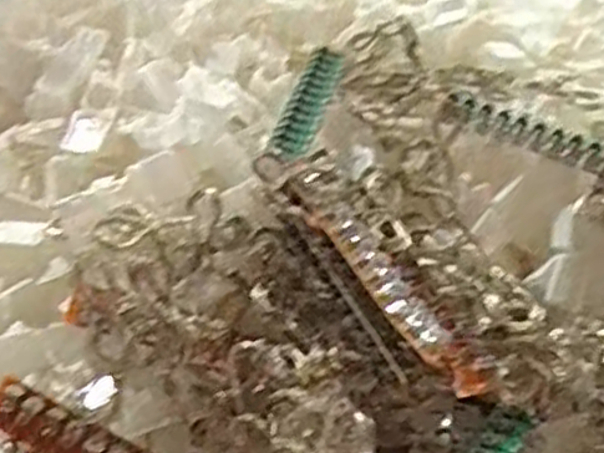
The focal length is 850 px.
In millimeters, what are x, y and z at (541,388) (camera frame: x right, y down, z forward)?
(113, 77, 399)

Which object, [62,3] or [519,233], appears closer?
[519,233]

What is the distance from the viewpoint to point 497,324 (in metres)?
0.401

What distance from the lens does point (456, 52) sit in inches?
21.71

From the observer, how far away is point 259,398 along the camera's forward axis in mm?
374

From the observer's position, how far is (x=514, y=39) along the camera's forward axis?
0.553 meters

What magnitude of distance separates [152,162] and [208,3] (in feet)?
0.496

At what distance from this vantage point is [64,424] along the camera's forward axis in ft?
1.180

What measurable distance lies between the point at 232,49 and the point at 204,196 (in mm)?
145

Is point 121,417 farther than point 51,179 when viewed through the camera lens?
No

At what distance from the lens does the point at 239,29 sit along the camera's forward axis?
1.813 feet

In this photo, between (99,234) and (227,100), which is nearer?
(99,234)

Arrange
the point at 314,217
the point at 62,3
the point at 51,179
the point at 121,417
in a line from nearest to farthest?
the point at 121,417, the point at 314,217, the point at 51,179, the point at 62,3

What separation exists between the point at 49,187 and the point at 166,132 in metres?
0.068

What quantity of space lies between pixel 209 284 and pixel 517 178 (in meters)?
0.175

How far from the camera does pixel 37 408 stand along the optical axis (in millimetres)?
360

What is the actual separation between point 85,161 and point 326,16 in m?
0.208

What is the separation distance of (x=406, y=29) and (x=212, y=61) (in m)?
0.120

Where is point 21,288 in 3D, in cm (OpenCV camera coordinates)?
(-13.4, 3.0, 41.6)

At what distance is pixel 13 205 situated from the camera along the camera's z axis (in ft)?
1.451

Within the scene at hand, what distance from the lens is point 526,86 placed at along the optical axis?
0.488m

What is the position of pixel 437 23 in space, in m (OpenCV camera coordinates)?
(0.088, -0.132, 0.548)

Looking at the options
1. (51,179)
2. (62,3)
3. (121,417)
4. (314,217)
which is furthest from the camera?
(62,3)
